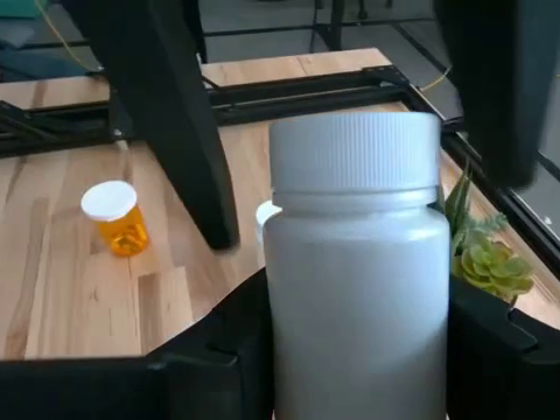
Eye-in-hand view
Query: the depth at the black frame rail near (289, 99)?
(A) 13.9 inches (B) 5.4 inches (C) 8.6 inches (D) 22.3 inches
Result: (D) 22.3 inches
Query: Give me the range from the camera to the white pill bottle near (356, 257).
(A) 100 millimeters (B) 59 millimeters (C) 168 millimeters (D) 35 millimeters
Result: (B) 59 millimeters
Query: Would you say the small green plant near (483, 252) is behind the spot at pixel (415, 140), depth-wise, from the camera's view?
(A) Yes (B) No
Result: (A) Yes
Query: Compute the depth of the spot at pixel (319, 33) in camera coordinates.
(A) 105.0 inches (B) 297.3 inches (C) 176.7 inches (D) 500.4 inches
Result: (A) 105.0 inches
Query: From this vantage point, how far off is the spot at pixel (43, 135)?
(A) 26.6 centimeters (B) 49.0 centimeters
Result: (B) 49.0 centimeters
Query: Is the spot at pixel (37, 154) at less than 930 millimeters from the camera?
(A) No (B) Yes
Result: (B) Yes
